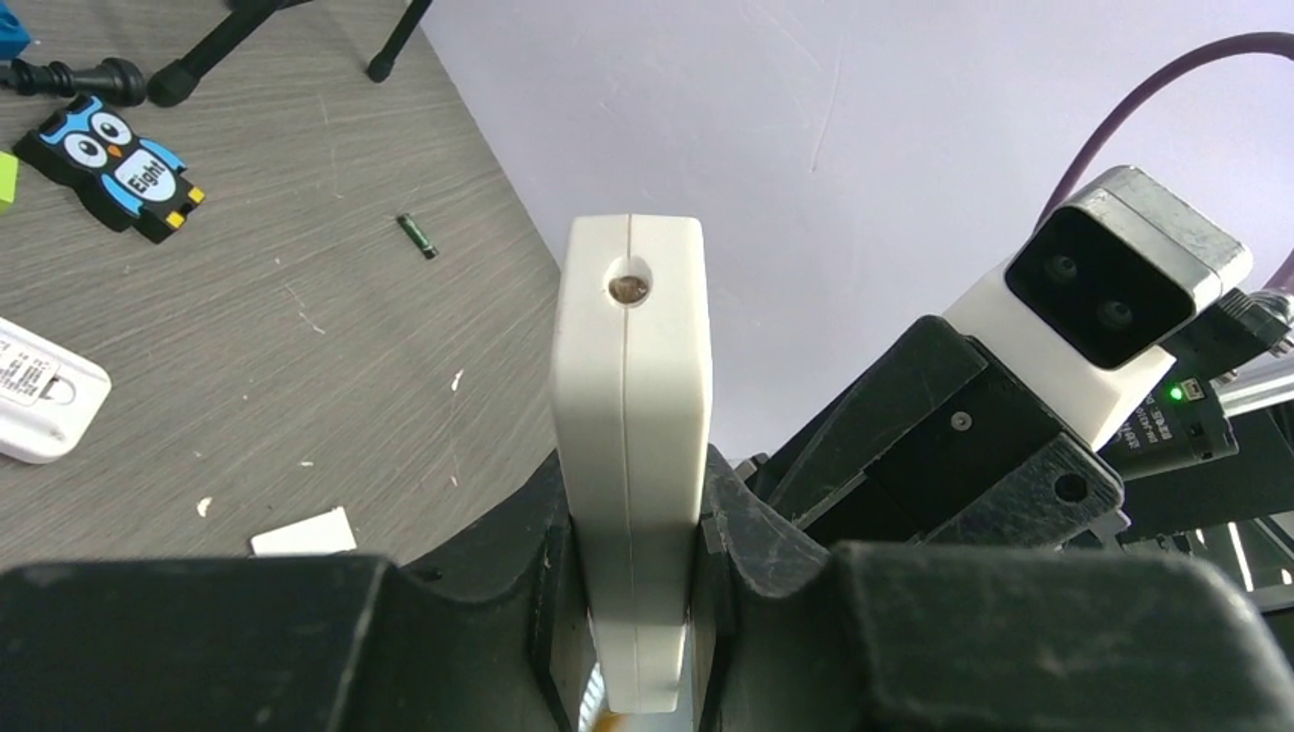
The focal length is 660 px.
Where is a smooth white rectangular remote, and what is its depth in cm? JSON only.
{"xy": [630, 342], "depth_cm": 8.1}
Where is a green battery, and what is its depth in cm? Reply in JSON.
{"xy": [406, 221], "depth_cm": 55.6}
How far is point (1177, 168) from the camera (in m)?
0.663
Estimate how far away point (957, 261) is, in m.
0.738
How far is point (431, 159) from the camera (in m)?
0.631
